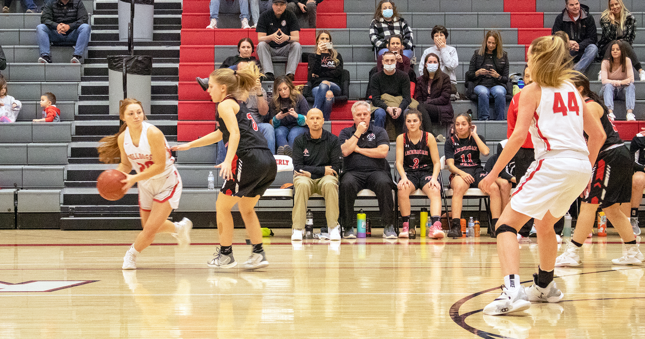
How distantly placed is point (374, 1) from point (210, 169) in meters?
5.90

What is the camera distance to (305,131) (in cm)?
1339

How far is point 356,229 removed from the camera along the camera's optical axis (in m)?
13.5

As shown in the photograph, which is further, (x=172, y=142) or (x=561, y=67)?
(x=172, y=142)

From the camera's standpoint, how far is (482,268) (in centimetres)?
817

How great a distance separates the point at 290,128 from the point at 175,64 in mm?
3624

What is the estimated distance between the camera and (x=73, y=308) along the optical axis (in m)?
5.66

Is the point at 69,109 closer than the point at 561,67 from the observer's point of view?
No

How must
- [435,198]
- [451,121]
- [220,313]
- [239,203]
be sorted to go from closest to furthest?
[220,313]
[239,203]
[435,198]
[451,121]

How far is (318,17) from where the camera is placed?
60.9ft

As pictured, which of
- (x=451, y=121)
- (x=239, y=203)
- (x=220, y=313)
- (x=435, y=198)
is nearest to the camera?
(x=220, y=313)

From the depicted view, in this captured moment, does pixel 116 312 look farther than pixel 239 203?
No

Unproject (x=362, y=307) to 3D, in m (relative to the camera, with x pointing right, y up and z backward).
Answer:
(0.20, -0.68, -5.73)

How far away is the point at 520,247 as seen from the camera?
1080cm

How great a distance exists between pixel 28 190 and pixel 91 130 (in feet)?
6.09

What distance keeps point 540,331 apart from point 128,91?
11.7m

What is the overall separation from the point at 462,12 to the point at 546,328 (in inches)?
560

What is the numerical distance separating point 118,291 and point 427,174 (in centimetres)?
694

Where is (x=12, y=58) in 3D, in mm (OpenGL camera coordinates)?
(-4637, 1662, -17391)

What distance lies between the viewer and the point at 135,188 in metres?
14.4

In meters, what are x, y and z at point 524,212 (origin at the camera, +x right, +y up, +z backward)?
(0.94, -0.20, -5.43)

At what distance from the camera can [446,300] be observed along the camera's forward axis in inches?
238

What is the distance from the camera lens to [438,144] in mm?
14734
